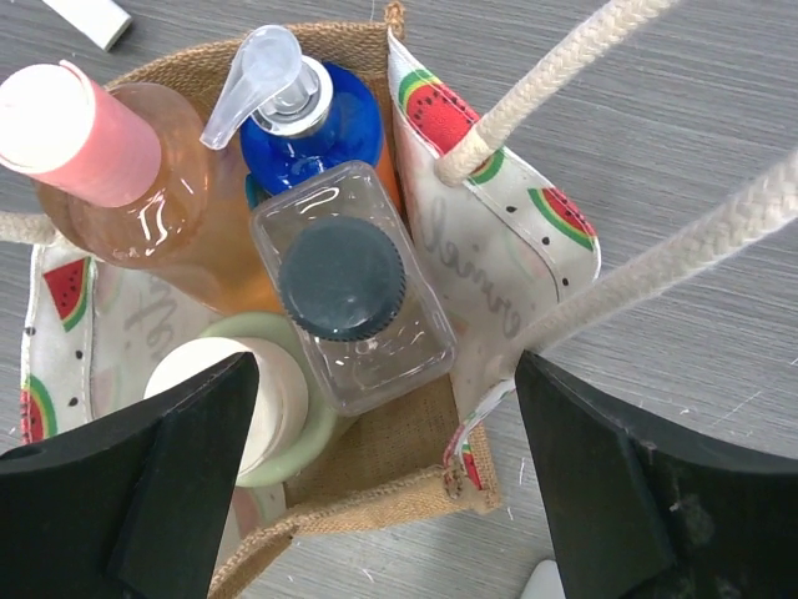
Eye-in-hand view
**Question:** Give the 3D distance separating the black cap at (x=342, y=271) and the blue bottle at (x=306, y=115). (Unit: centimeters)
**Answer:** Just about 5.9 centimeters.

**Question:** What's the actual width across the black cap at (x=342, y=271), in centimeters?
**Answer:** Looks like 3.5 centimeters.

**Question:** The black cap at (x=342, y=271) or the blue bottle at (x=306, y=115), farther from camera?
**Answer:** Farther: the blue bottle

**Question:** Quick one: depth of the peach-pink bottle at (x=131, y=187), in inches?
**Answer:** Somewhere near 5.7 inches.

